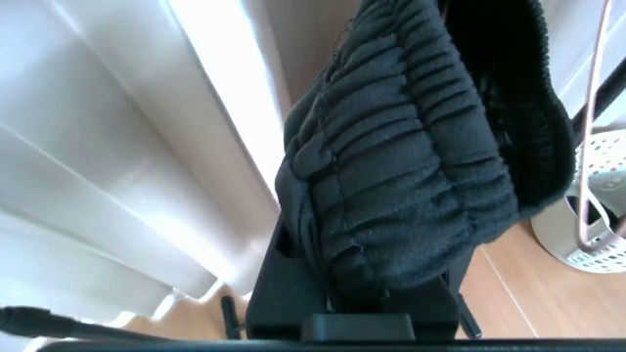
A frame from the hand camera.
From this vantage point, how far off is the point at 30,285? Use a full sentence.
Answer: From the viewpoint of this photo, the point at 30,285 is 0.81 m away.
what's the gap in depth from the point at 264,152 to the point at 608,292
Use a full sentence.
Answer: Behind the point at 264,152, at a greater camera distance, sits the point at 608,292, by 0.39 m.
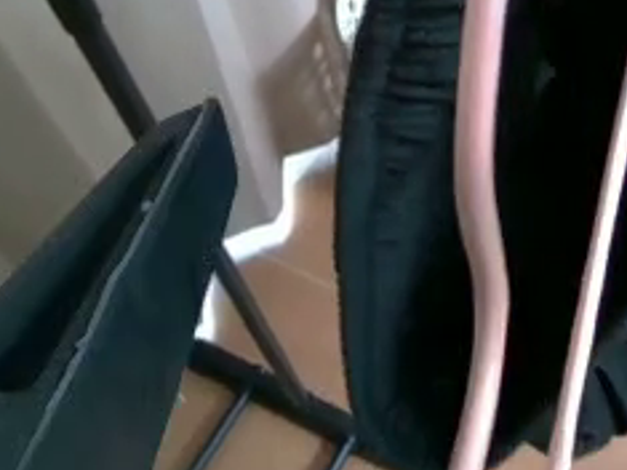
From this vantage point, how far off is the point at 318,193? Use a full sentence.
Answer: From the viewpoint of this photo, the point at 318,193 is 1.45 m away.
